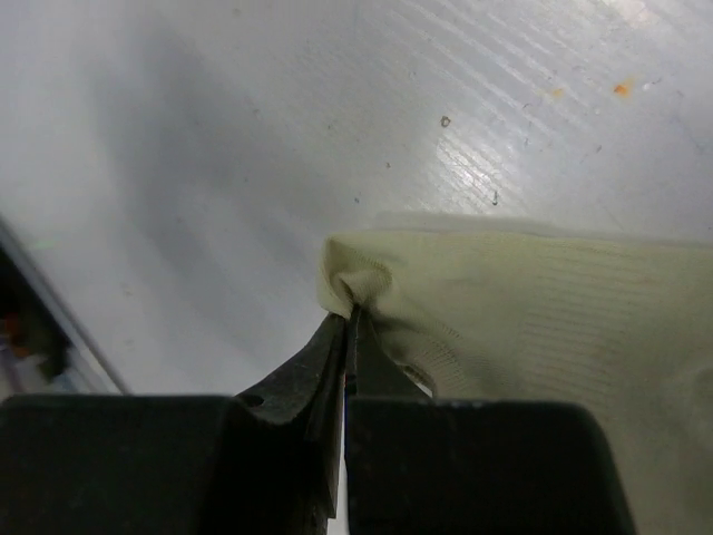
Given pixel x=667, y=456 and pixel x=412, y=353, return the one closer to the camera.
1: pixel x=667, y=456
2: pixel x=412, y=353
1: pixel x=667, y=456
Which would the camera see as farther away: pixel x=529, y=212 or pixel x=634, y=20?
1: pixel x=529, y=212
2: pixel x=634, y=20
1: pixel x=529, y=212
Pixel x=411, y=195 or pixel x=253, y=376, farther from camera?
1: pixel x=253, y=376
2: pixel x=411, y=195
1: pixel x=253, y=376
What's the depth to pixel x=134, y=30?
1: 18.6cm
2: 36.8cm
1: 18.6cm
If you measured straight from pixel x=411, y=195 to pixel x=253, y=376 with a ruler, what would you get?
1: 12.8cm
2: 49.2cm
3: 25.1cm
1: 12.8cm
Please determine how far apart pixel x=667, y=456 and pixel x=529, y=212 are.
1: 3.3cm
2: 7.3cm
2: 7.3cm
